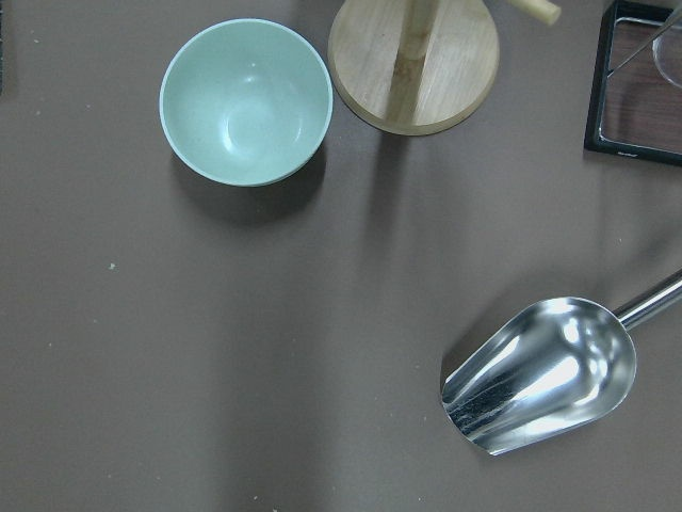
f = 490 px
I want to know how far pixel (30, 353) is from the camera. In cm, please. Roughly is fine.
42 cm

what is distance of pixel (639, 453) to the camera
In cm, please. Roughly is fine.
40 cm

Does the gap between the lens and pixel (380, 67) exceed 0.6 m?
no

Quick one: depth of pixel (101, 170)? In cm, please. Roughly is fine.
43 cm

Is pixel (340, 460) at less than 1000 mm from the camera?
yes

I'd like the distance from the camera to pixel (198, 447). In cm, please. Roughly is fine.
41 cm

